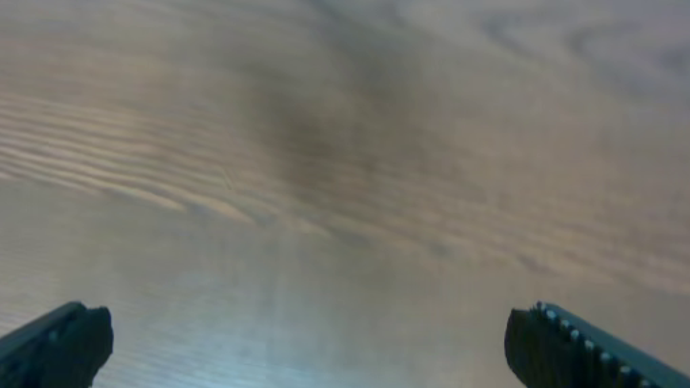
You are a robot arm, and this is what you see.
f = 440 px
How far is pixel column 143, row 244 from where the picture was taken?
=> 376 mm.
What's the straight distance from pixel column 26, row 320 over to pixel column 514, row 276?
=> Close to 422 mm.
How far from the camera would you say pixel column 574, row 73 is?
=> Somewhere near 471 mm.
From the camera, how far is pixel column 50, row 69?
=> It's 404 mm away.
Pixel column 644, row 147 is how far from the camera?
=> 459 mm.
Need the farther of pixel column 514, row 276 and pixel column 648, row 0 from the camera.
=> I'd go with pixel column 648, row 0.
